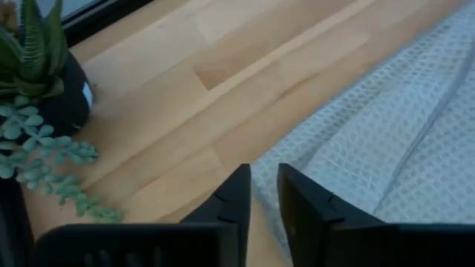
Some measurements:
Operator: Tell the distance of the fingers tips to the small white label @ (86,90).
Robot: Close to 194 mm.
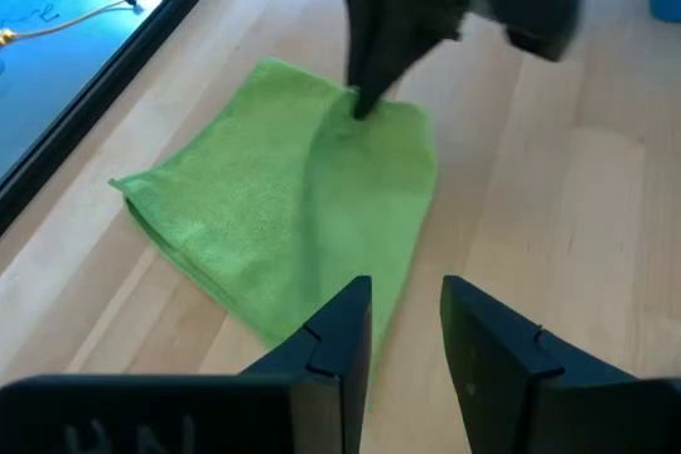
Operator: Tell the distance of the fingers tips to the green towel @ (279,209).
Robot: Close to 214 mm.
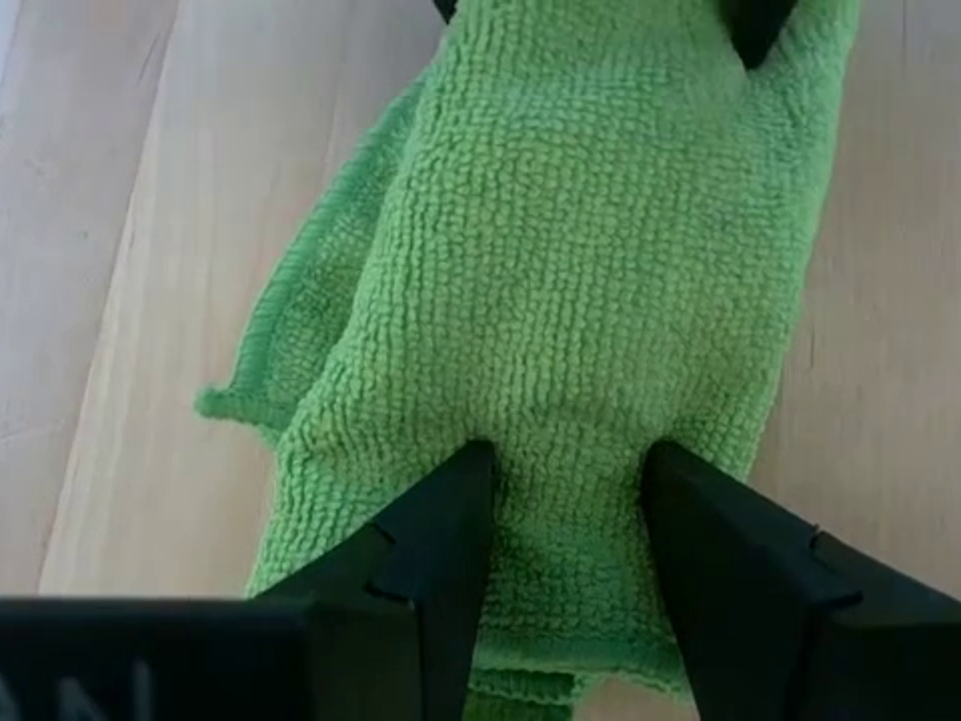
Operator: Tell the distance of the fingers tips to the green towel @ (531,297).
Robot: Close to 32 mm.
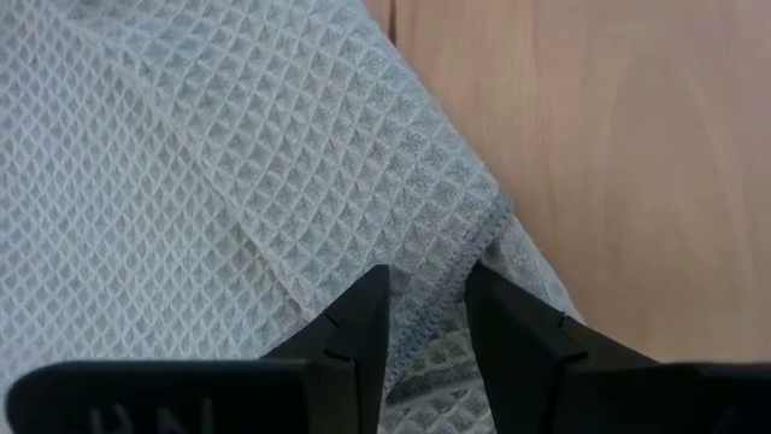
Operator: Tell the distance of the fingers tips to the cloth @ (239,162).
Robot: Close to 72 mm.
